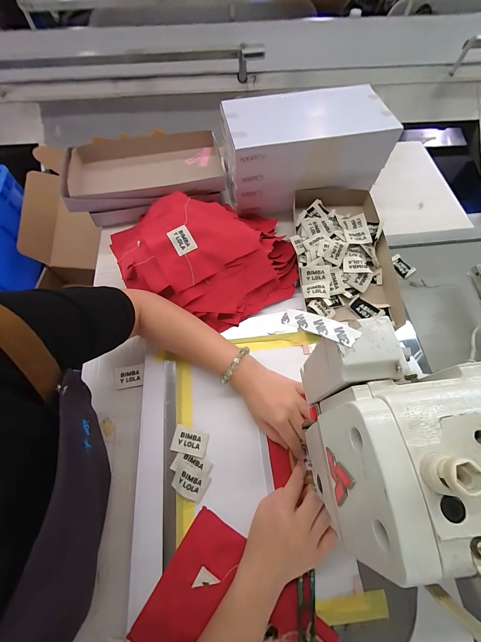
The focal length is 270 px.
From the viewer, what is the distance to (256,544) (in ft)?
1.019

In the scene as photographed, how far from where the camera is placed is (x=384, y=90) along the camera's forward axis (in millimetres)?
993

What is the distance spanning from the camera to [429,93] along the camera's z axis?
100.5 centimetres

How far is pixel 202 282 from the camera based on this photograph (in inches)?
17.37

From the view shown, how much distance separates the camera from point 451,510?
0.457 feet

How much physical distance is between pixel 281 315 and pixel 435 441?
1.057 feet

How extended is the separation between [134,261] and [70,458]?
313mm

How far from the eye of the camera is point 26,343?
25.2 centimetres

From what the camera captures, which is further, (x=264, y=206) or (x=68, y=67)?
(x=68, y=67)

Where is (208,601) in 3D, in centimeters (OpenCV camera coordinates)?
(-3.8, 32.7, 31.2)

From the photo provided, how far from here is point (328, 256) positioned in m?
0.491

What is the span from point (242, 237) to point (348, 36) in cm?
127.2

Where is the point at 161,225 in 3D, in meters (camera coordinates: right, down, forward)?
(-0.134, -0.161, 0.454)

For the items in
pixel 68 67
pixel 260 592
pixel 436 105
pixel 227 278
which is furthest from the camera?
pixel 436 105

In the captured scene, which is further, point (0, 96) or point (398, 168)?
point (0, 96)

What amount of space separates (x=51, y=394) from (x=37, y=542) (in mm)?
120

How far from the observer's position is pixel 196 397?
41.7 centimetres

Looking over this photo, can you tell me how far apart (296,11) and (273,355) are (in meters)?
1.794

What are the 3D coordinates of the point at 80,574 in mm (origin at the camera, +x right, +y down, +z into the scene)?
(-167, 265, 279)

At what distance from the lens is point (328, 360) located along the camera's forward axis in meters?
0.209

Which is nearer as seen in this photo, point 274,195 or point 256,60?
point 274,195

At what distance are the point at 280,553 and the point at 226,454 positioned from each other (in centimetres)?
12.7

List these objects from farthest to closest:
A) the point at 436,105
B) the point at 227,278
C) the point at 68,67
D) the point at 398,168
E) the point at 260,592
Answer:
the point at 436,105 → the point at 68,67 → the point at 398,168 → the point at 227,278 → the point at 260,592
